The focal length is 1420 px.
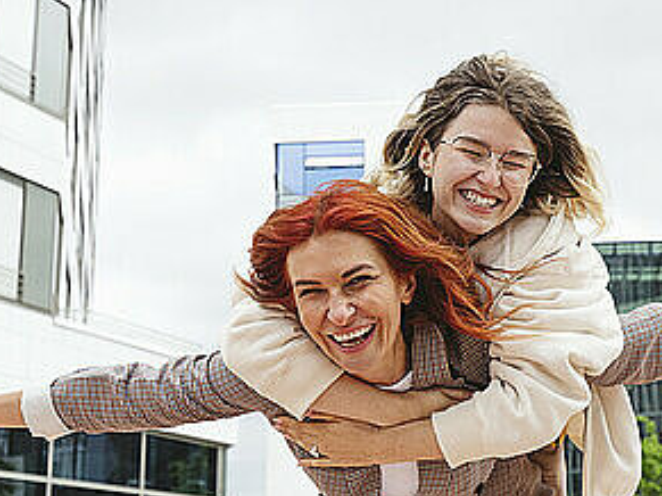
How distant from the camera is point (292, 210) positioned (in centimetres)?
295

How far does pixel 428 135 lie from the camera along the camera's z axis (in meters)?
3.33

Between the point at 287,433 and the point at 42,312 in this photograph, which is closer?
the point at 287,433

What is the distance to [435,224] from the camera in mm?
3255

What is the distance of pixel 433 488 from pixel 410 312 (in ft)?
1.22

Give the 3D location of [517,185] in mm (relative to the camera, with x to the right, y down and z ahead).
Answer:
(416, -139, 3143)

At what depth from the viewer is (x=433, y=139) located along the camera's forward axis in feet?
10.9

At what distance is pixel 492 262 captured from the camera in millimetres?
3183

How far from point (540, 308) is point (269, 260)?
0.57 metres

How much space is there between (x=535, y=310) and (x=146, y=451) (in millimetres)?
18605

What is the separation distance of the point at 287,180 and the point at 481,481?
129 feet

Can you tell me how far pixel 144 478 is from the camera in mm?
20945

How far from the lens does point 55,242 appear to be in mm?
18940

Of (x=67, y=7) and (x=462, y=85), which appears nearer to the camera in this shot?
(x=462, y=85)

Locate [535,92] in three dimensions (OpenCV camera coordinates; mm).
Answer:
(478, -364, 3283)

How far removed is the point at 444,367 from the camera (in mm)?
3028

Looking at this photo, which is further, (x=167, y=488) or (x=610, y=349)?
(x=167, y=488)

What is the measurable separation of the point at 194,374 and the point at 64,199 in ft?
57.5

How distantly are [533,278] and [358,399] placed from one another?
0.46 meters

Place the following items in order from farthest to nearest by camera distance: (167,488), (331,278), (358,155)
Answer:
(358,155), (167,488), (331,278)

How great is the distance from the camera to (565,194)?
333cm

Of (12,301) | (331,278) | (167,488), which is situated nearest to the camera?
(331,278)

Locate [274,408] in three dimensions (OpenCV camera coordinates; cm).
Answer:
(-12, 35, 311)
